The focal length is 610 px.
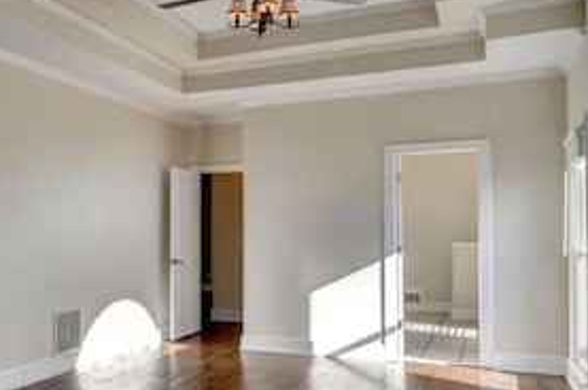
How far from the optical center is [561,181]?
5743 millimetres

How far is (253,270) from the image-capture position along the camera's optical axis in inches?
258

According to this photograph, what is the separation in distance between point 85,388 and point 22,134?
2.15 m

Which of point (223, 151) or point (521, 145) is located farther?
point (223, 151)

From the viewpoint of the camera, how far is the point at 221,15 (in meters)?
5.23

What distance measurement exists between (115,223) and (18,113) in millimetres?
1654

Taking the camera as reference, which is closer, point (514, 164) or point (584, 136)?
point (584, 136)

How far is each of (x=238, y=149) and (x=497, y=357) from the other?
3.65m

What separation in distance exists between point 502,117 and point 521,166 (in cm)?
48

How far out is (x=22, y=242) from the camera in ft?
15.4

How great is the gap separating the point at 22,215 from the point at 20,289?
61cm

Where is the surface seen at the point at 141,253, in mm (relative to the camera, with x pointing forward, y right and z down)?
(6428, -1685, 643)

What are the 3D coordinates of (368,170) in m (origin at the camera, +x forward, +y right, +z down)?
(6.27, 0.69, -0.22)

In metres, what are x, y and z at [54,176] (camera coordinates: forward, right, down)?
(5.13, -2.13, -0.16)

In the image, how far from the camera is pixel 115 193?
6.03 m

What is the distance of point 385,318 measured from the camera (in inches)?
241

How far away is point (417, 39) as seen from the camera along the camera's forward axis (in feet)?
18.2

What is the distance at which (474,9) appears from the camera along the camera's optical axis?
4820mm

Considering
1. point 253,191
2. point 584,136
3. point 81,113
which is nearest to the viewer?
point 584,136

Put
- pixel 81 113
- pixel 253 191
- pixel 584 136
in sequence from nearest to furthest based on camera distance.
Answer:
1. pixel 584 136
2. pixel 81 113
3. pixel 253 191

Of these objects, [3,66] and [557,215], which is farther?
[557,215]

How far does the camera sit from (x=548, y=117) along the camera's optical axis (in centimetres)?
583

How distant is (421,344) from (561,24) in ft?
12.0
